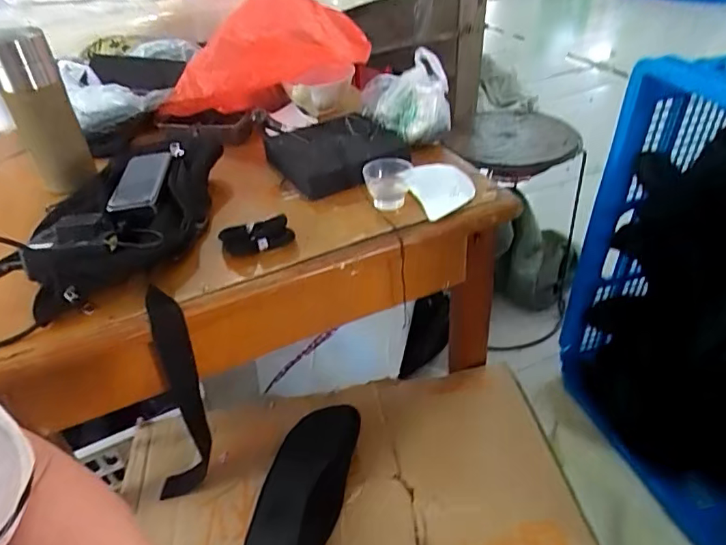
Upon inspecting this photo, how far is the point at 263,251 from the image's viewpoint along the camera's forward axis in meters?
0.566

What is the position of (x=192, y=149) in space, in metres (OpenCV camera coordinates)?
(-0.222, -0.161, 0.694)

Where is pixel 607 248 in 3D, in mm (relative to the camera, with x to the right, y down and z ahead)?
(428, -41, 930)

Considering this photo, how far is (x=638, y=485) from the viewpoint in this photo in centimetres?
97.1

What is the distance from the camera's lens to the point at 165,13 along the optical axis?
1.033 metres

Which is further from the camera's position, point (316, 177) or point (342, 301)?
point (316, 177)

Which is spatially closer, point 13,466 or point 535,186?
point 13,466

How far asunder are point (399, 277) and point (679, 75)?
0.502 meters

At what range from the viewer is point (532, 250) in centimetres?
128.8

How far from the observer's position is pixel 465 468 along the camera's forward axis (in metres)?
0.645

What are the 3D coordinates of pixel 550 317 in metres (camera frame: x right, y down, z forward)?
(0.437, 0.104, 1.234)

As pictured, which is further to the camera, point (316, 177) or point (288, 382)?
point (288, 382)

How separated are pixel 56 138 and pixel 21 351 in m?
0.328

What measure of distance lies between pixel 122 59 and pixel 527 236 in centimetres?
92.5

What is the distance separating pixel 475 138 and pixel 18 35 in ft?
2.636

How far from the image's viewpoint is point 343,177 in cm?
64.1

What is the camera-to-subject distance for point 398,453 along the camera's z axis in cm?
66.9

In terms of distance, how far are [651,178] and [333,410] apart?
61.7 centimetres

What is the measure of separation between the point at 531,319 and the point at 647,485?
415mm

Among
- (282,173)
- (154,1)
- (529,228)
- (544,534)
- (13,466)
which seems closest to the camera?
(13,466)

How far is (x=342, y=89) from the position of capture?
31.58 inches

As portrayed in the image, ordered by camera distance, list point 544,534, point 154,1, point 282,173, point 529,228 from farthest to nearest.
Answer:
point 529,228 → point 154,1 → point 282,173 → point 544,534

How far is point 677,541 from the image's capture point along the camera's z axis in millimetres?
889
